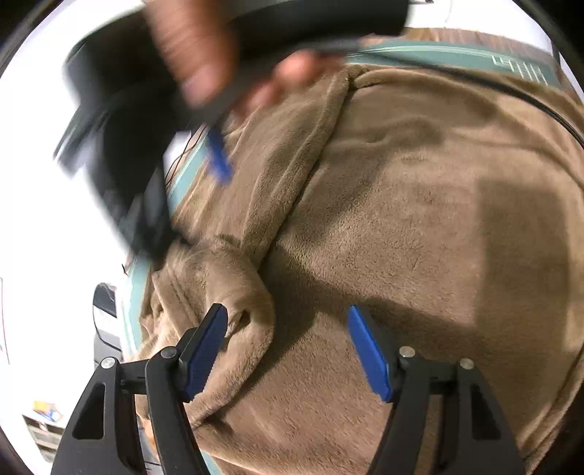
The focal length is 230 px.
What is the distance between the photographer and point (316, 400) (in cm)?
11.8

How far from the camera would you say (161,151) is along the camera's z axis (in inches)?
3.69

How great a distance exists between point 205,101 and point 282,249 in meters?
0.128

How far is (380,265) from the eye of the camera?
5.15 inches

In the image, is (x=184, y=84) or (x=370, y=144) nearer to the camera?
(x=184, y=84)

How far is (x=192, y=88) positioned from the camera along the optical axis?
0.070m

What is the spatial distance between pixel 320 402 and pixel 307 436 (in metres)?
0.028

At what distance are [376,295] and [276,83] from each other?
0.403ft

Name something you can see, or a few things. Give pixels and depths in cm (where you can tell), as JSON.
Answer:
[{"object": "black cable", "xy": [529, 98]}, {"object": "brown fleece garment", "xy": [401, 205], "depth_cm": 13.7}]

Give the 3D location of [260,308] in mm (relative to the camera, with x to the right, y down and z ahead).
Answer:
(-18, 39, 143)

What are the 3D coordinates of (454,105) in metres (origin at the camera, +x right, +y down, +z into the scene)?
(0.154, -0.132, 0.130)

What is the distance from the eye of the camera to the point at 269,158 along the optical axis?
215 mm

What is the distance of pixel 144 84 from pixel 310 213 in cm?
14.9

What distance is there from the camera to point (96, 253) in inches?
56.17

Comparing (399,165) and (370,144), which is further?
(370,144)

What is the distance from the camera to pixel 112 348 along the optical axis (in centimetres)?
162.1

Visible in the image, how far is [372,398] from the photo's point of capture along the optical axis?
0.331ft

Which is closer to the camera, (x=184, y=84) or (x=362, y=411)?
(x=184, y=84)
